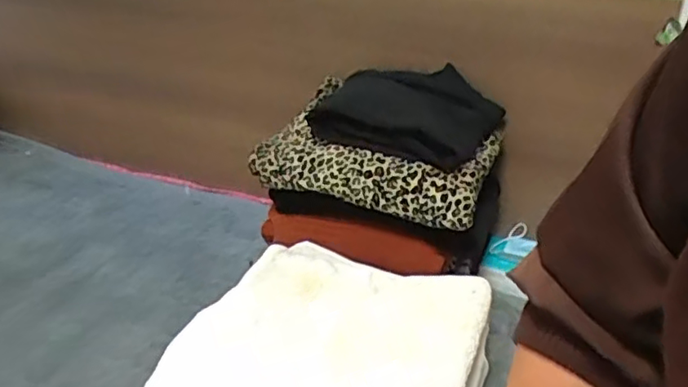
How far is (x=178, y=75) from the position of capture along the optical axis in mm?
1113

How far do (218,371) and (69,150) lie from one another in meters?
1.002

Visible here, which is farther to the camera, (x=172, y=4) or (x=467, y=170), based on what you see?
(x=172, y=4)

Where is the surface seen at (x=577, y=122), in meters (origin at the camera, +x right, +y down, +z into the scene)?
(0.355, -0.108, 0.919)

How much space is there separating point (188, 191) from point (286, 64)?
37.3cm

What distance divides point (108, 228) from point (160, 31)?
1.241ft

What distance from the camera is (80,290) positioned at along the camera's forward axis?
0.943m

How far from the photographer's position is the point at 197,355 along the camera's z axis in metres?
0.624

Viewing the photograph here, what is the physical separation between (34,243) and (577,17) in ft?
3.114

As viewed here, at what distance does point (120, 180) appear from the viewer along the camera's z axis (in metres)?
1.293

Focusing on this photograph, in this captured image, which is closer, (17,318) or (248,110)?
(17,318)

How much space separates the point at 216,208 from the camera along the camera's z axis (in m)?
1.188

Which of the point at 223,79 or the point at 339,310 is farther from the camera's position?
the point at 223,79

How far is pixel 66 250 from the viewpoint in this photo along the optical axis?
3.410 feet

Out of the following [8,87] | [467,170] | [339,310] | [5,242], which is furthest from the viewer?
[8,87]

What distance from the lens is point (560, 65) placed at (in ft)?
2.945

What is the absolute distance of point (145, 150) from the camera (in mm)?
1283

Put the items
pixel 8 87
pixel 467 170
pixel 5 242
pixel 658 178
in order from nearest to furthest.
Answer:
1. pixel 658 178
2. pixel 467 170
3. pixel 5 242
4. pixel 8 87

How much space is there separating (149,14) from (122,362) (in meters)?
0.514

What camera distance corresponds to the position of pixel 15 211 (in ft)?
3.766

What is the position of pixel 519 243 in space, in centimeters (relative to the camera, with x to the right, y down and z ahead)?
(28.2, 8.1, 97.2)

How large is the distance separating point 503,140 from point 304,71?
1.191 ft

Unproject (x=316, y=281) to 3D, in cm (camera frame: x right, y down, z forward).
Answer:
(-3.4, 10.6, 73.5)
